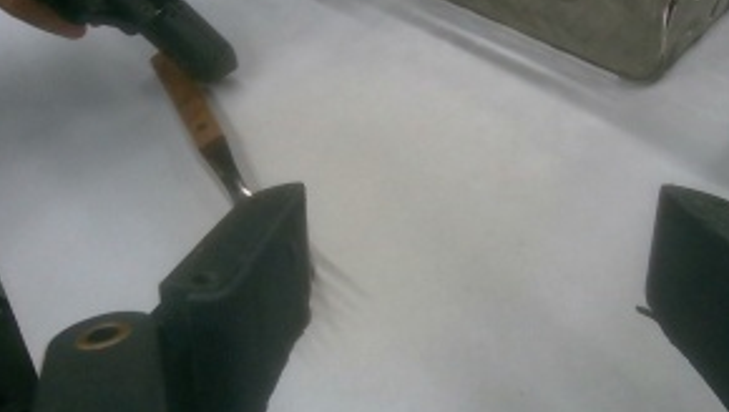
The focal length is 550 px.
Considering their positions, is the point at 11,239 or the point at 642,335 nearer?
the point at 642,335

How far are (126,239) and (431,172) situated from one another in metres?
0.134

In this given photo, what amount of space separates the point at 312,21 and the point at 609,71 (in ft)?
0.546

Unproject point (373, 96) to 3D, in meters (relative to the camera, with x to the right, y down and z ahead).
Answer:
(0.005, -0.052, 0.258)

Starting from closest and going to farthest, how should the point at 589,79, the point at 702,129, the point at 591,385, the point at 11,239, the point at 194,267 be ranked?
the point at 194,267, the point at 591,385, the point at 702,129, the point at 589,79, the point at 11,239

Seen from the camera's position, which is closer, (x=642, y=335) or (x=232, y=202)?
(x=642, y=335)

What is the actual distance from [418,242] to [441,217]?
13 millimetres

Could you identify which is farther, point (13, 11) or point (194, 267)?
point (13, 11)

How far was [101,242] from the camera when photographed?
25.1cm

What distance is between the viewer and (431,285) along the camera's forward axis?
19.1cm

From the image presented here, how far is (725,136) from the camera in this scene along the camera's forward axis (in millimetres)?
190

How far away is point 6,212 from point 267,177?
0.439 ft

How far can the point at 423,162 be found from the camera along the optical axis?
0.738 feet

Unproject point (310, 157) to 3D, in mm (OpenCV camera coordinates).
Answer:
(-23, -22, 246)

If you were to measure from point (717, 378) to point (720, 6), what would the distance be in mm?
201

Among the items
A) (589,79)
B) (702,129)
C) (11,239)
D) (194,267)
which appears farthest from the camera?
(11,239)

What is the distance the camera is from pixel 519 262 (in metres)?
0.186

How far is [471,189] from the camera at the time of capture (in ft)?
0.689

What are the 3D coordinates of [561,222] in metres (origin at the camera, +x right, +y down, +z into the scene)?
(0.071, 0.006, 0.190)

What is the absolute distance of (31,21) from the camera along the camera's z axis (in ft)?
0.824

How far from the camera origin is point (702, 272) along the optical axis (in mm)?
80

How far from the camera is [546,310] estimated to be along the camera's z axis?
174 millimetres

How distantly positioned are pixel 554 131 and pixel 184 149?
173 millimetres
